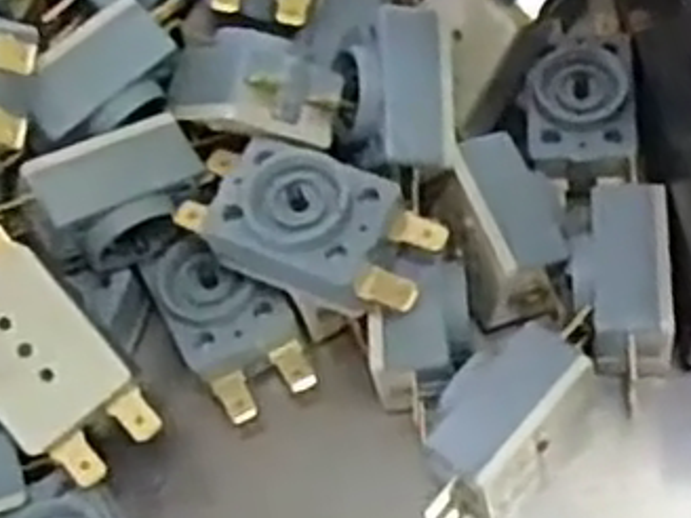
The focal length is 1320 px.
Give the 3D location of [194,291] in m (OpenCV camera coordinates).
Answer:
(-0.034, 0.007, 0.306)

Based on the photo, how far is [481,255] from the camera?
0.979 ft

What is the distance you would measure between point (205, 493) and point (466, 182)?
94 millimetres

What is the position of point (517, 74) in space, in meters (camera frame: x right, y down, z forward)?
(0.042, -0.045, 0.320)

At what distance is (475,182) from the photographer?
0.975ft

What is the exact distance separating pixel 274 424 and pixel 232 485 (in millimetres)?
17

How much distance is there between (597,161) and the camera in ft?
1.018

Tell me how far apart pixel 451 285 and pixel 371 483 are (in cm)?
5.1

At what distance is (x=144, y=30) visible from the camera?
308 millimetres

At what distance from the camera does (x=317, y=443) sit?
1.027ft

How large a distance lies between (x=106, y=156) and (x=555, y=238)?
101 mm

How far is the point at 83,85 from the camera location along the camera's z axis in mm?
300

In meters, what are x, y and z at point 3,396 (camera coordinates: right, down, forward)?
(-0.069, 0.028, 0.278)

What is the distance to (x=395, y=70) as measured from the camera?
29.5 cm

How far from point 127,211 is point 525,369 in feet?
0.309

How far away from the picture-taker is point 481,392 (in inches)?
10.95

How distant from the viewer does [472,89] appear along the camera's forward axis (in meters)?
0.310
